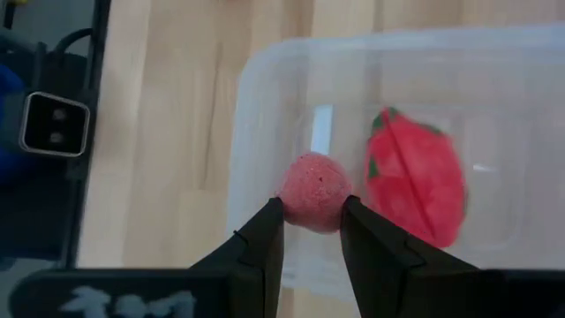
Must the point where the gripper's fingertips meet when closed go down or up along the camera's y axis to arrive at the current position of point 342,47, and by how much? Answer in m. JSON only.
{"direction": "up", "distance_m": 0.074}

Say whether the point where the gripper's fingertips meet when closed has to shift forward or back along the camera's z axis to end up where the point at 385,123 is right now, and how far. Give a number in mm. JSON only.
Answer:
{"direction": "forward", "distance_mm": 37}

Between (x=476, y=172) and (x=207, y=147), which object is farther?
(x=207, y=147)

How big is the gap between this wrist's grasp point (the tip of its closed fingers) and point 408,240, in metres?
0.045

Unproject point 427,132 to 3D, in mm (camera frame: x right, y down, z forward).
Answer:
(68, -14, 135)

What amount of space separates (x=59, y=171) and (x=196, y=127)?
0.141 metres

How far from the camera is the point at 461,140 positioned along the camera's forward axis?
168mm

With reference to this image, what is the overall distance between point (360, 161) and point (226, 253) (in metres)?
0.134

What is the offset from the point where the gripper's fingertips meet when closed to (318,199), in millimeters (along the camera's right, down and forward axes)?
(2, -5, -8)

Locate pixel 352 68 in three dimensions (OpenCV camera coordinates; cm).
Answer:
(4.6, -6.1, 18.9)

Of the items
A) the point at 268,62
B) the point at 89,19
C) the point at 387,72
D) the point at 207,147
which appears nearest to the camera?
the point at 268,62

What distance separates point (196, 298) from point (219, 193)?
17.5 cm

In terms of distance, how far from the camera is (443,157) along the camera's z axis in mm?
131

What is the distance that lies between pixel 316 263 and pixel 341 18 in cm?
16.5

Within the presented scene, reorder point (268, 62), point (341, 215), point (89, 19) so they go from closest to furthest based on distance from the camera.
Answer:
1. point (341, 215)
2. point (268, 62)
3. point (89, 19)

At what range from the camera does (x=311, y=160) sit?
4.46 inches

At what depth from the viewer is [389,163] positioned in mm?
135

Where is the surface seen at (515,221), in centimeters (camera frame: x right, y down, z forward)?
(12.8, 3.4, 15.7)

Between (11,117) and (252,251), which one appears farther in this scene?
(11,117)

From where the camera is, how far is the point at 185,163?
0.216 m

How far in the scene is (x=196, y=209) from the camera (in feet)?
0.687

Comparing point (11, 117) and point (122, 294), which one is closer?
point (122, 294)

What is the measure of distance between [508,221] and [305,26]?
0.573 ft

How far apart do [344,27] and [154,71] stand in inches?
6.07

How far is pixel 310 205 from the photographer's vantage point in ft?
0.332

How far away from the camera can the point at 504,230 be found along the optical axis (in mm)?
157

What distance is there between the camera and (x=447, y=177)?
5.09 inches
